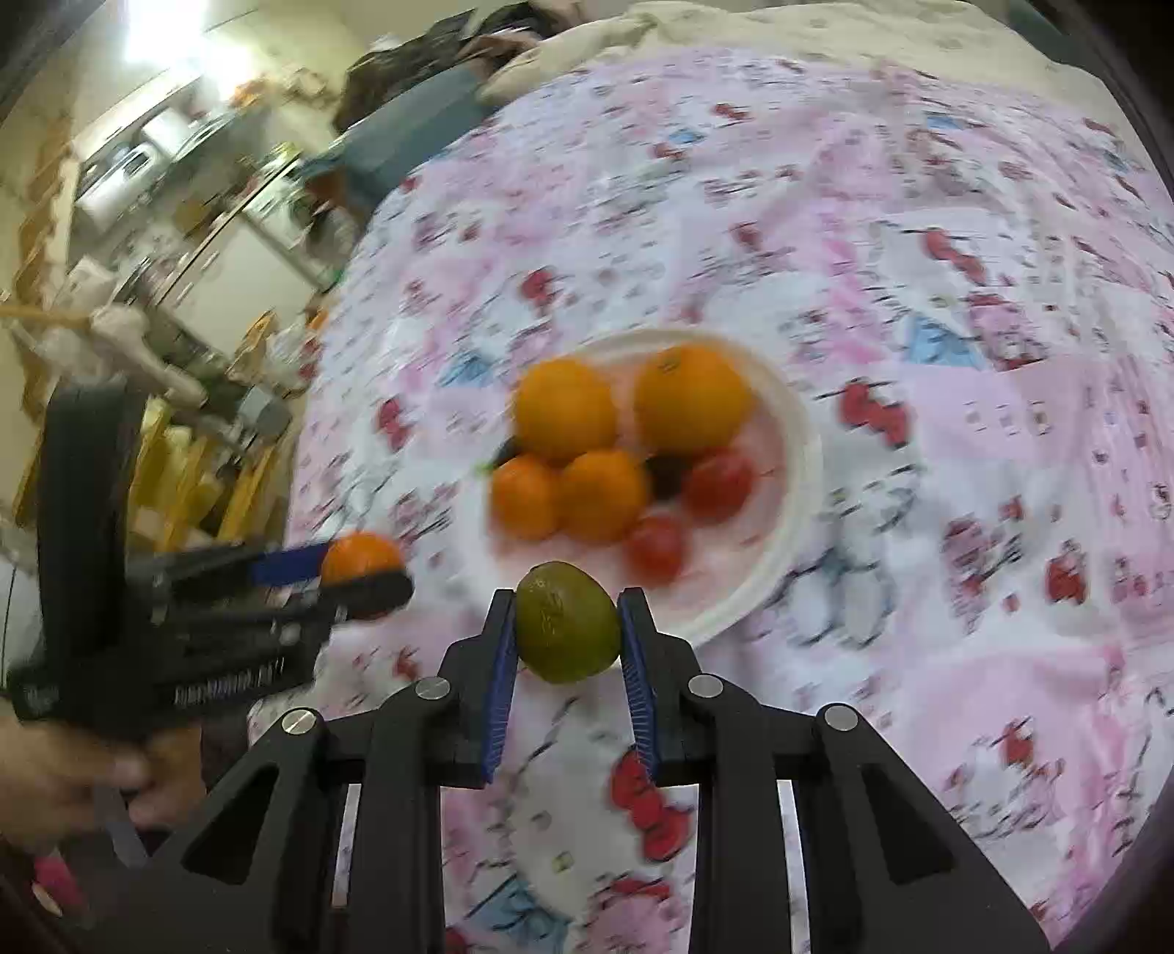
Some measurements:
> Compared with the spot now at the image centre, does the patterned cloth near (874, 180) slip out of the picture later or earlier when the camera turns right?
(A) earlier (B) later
B
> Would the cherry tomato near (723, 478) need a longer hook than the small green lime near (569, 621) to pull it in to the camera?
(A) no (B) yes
B
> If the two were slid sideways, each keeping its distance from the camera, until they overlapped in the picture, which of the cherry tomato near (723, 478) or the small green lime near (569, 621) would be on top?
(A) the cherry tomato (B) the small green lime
B
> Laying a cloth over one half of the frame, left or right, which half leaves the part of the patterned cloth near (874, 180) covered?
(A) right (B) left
A
